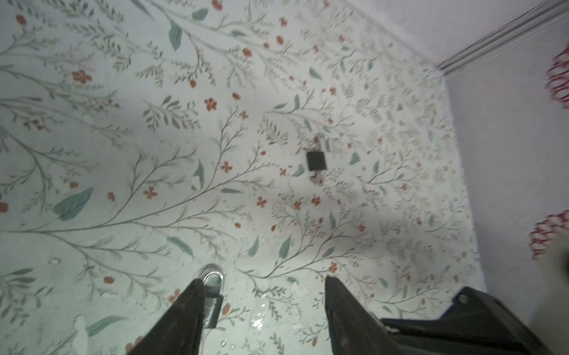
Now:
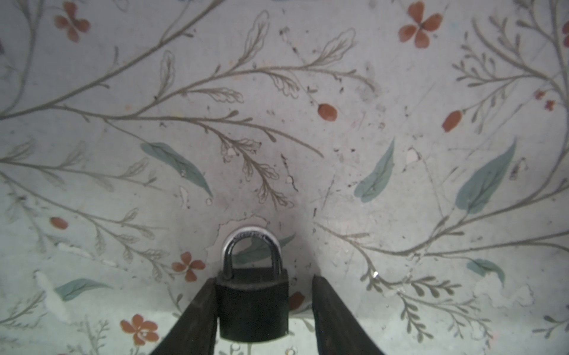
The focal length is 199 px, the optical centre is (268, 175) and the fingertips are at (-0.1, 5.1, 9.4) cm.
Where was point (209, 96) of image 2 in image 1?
[198, 220]
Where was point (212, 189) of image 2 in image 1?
[195, 255]
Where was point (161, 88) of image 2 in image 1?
[180, 216]
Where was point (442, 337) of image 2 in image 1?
[285, 316]
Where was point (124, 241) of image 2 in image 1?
[145, 286]
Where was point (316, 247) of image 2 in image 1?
[235, 278]
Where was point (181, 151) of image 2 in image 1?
[184, 240]
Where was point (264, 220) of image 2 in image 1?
[215, 267]
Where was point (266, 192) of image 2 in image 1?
[216, 255]
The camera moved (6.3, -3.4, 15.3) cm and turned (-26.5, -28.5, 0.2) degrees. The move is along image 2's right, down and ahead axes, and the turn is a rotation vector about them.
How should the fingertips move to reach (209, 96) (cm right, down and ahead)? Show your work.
In image 1: (198, 220)
Lens distortion: small
Without the rotation = (198, 220) rotated by (26.5, 28.5, -0.2) degrees = (302, 124)
Disparity in x = 302 − 209 = 93 px
Pixels from centre = 302 − 268 = 34 px
Depth = (focal length × move right − pixels from centre × move ahead) / disparity = (199 × 6.3 − 34 × 15.3) / 93 = (1253.7 − 520.2) / 93 = 733.5 / 93 = 7.9 cm
Right of the camera ≈ -2.3 cm
Down from the camera ≈ -2.9 cm
From the fingertips = (right, down, depth) − fingertips = (-2.3, -2.9, 7.9) − (-0.1, 5.1, 9.4) = (-2.2, -8.0, -1.5) cm
Between the fingers? no
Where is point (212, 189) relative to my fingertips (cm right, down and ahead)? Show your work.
In image 1: (195, 255)
Lens distortion: small
Without the rotation = (195, 255) rotated by (26.5, 28.5, -0.2) degrees = (300, 156)
Disparity in x = 300 − 212 = 88 px
Pixels from centre = 300 − 268 = 32 px
Depth = (focal length × move right − pixels from centre × move ahead) / disparity = (199 × 6.3 − 32 × 15.3) / 88 = (1253.7 − 489.6) / 88 = 764.1 / 88 = 8.7 cm
Right of the camera = (x − centre x) × depth / focal length = (212 − 268) × 8.7 / 199 = -2.4 cm
Down from the camera = (y − centre y) × depth / focal length = (189 − 175) × 8.7 / 199 = 0.6 cm
From the fingertips = (right, down, depth) − fingertips = (-2.4, 0.6, 8.7) − (-0.1, 5.1, 9.4) = (-2.3, -4.5, -0.7) cm
Between the fingers? no
